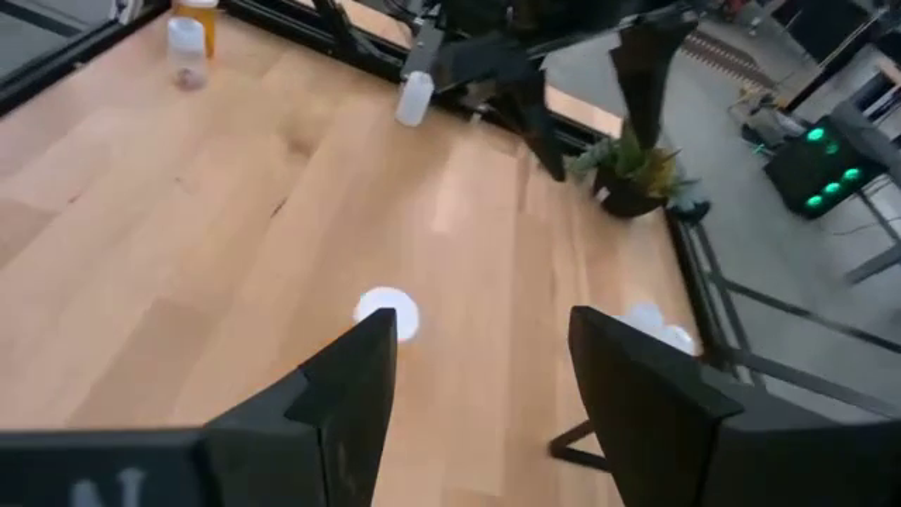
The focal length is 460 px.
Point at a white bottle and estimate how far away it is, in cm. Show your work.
Location: (417, 92)
Endpoints: (406, 124), (424, 72)
Apparent size = √((424 − 406)² + (124 − 72)²) = 55 px
Physical size ≈ 6.6 cm
Depth = focal length × physical size / apparent size = 460 × 6.6 / 55 = 55.2 cm
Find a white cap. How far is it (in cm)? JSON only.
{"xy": [186, 28], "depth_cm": 44.4}
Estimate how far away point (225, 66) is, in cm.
52.6
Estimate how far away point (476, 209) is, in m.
0.528
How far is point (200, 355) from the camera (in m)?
0.320
